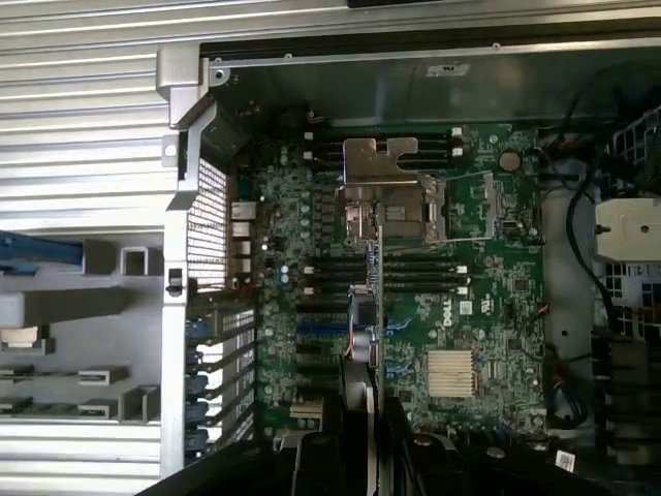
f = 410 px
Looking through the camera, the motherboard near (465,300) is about 40.3 centimetres away.
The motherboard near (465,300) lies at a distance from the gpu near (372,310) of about 28.9 centimetres.
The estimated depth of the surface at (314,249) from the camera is 42.0 centimetres.
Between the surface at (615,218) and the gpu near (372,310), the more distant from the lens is the surface at (615,218).
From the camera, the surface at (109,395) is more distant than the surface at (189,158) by 14.9 centimetres.
